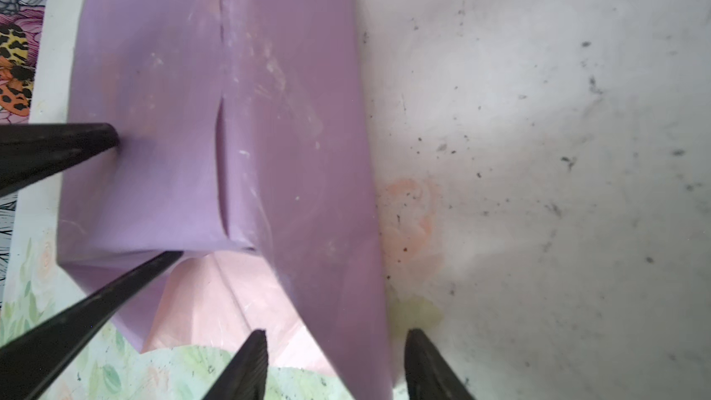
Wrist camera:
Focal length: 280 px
Prompt: Give the end-effector-frame move to the lilac paper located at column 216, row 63, all three parts.
Response: left: 1.4 inches, then up: 3.1 inches, then forward: 1.4 inches

